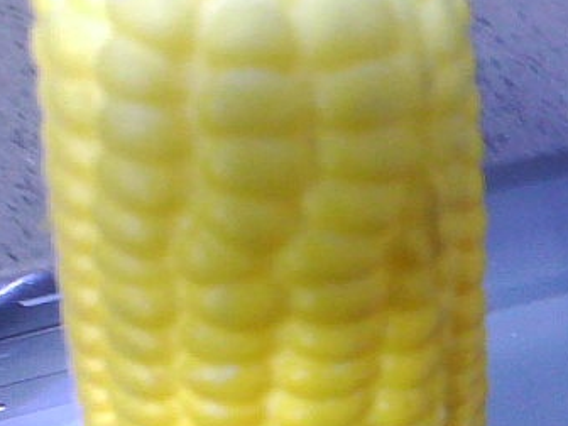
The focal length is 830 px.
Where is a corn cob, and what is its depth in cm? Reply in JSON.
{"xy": [276, 298], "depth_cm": 7.6}
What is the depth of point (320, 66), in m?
0.069
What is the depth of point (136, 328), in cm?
7.8
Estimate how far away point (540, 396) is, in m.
1.144
